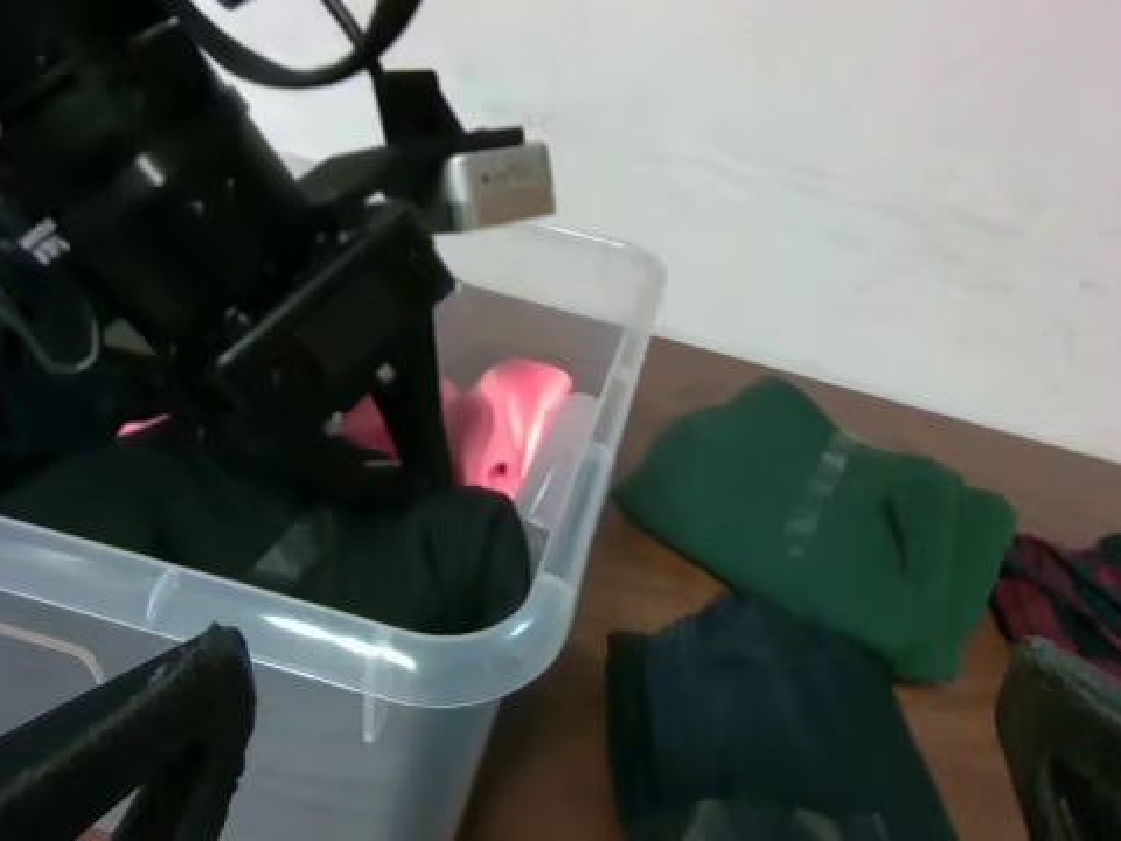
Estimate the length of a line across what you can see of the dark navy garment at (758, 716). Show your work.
Physical size: about 11.0 cm
Edge pixels: (607, 712), (906, 720)
Size in the image = sqrt((906 - 607)^2 + (720 - 712)^2) = 299 px
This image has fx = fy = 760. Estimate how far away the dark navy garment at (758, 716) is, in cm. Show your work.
Depth = focal length * physical size / size in the image = 760 * 11.0 / 299 = 28.0 cm
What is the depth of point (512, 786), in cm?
25.7
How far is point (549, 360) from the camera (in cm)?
38.9
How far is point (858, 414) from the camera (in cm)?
57.8
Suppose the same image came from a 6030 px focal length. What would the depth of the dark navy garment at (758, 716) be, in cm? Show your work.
Depth = focal length * physical size / size in the image = 6030 * 11.0 / 299 = 221.8 cm
